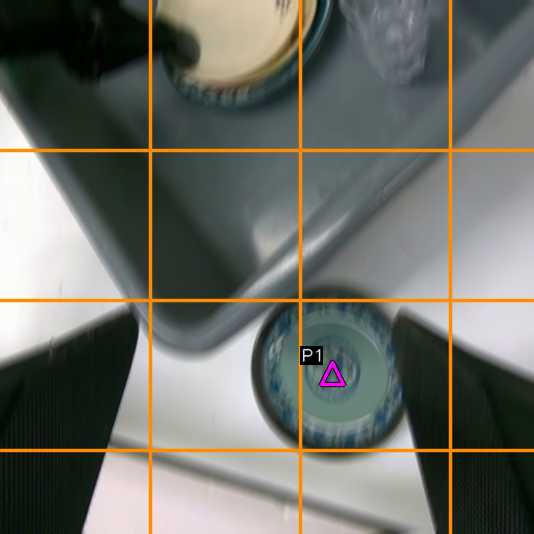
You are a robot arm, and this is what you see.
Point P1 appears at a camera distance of 40.3 cm.
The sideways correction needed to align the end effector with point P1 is 5.4 cm right.
